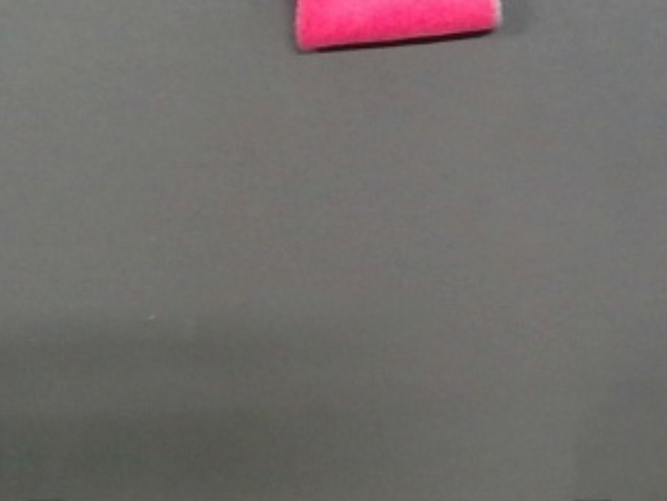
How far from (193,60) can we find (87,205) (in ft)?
0.388

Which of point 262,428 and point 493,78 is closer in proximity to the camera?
point 493,78

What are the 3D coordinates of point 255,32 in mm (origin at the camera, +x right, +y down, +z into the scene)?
(-48, -135, 530)

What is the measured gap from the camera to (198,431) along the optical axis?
0.589m

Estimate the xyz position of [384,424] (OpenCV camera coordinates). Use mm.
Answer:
(34, 115, 573)

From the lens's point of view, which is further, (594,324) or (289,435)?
(289,435)

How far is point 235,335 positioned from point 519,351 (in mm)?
186

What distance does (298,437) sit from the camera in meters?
0.581

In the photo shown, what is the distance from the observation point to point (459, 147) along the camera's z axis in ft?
1.742

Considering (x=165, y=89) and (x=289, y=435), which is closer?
(x=165, y=89)

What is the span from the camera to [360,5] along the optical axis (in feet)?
1.652

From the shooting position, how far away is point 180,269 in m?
0.567

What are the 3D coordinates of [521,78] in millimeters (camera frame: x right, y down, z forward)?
(115, -105, 518)

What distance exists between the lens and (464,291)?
0.549m

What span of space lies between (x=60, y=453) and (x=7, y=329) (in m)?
0.094

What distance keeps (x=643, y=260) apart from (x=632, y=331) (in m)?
0.046

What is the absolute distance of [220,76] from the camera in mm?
538

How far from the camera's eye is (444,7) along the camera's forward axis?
49.9 cm

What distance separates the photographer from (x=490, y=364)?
21.90 inches

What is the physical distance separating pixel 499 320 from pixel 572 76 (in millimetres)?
159

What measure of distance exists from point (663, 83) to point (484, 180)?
0.402 ft
